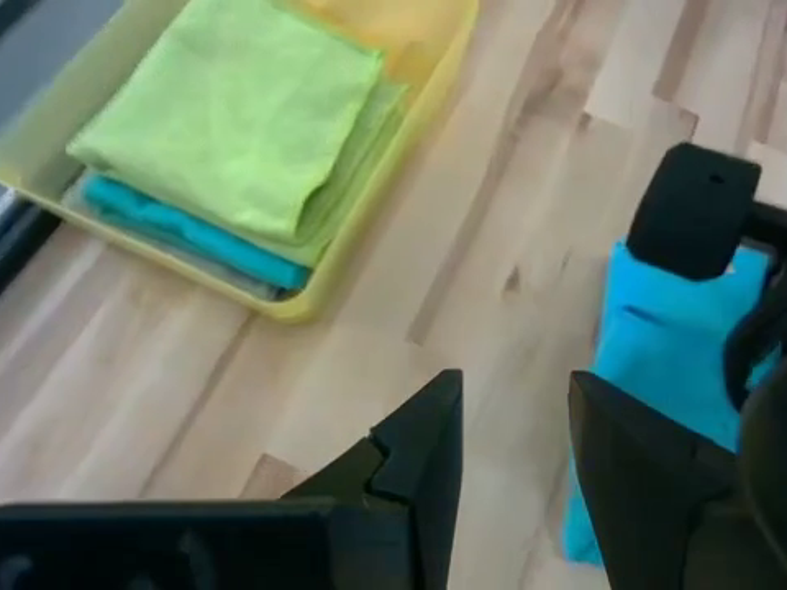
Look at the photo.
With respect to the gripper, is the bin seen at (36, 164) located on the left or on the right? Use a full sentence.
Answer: To bring the tool in line with the bin seen at (36, 164), nudge it left.
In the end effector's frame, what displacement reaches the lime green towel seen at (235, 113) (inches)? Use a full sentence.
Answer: My fingers reach the lime green towel seen at (235, 113) once I move 5.9 in left, 2.1 in up and 9.4 in forward.
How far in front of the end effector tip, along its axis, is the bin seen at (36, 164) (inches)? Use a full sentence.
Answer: The along-axis distance from the fingertips to the bin seen at (36, 164) works out to 7.9 in.
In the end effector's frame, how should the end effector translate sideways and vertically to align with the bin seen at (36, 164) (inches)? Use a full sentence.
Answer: It's 9.8 in left and 1.1 in up in the gripper's frame.
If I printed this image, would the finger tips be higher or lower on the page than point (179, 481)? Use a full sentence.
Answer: The finger tips are higher in the image.
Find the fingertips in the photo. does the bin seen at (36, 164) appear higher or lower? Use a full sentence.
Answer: The bin seen at (36, 164) is higher in the photo.
